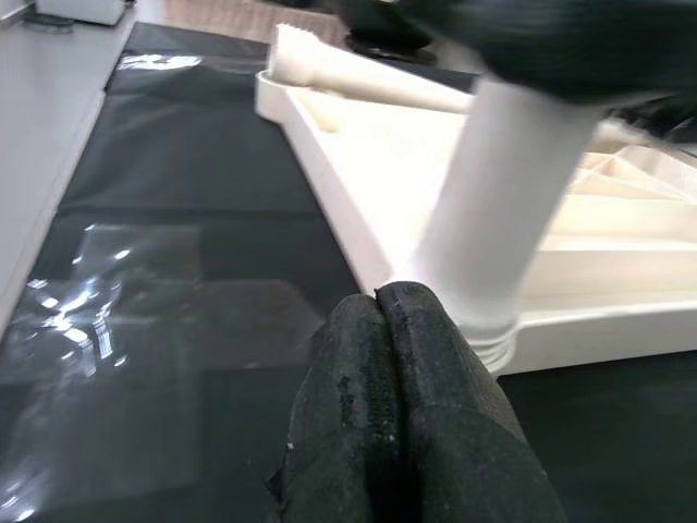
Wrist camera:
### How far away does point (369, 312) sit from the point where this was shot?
About 0.080m

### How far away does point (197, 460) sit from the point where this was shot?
About 0.143m

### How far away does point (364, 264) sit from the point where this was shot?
About 0.217m

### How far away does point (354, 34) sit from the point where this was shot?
About 1.033m

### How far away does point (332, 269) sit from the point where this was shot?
About 0.244m

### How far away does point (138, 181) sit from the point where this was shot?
About 0.275m

